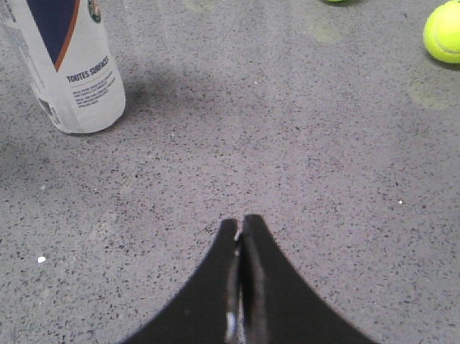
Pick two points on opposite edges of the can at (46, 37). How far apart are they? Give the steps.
True span ≈ 6.6 cm
Edge pixels: (16, 47), (102, 20)
Apparent span = √((102 - 16)² + (47 - 20)²) = 90 px
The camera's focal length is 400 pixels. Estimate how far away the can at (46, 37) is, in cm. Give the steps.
Distance from the camera = focal length · true span / apparent span = 400 · 6.6 / 90 = 29.3 cm
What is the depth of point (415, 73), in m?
0.437
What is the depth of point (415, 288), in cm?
27.3
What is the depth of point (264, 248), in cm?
9.3
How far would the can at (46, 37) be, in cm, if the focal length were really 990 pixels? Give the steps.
Distance from the camera = focal length · true span / apparent span = 990 · 6.6 / 90 = 72.6 cm
